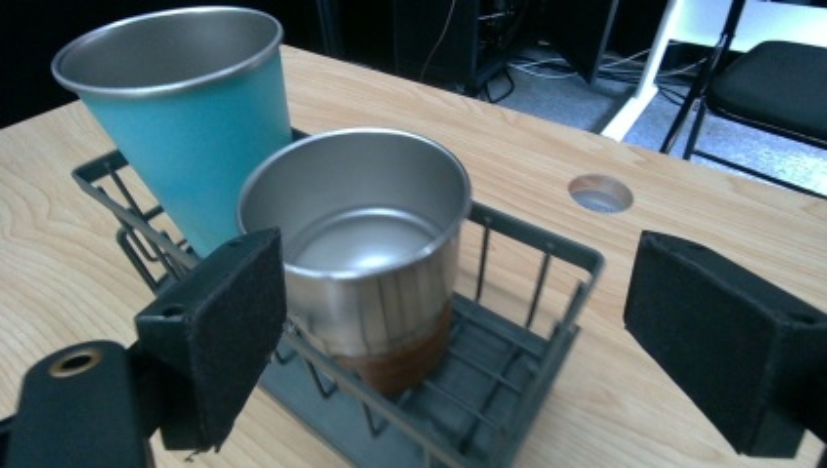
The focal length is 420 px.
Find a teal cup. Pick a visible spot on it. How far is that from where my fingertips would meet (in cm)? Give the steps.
Where the fingertips would meet: at (446, 266), depth ≈ 11.2 cm
Teal cup: at (205, 133), depth ≈ 15.6 cm
Forward = object depth − fingertip depth = 15.6 − 11.2 = 4.4 cm
Right of the fingertips ≈ -8.6 cm
Down from the fingertips ≈ -4.6 cm
Total distance = √(forward² + right² + down²) = √(4.4² + (-8.6)² + (-4.6)²) = 10.7 cm
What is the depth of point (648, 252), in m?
0.084
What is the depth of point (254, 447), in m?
0.208
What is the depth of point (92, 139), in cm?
42.2
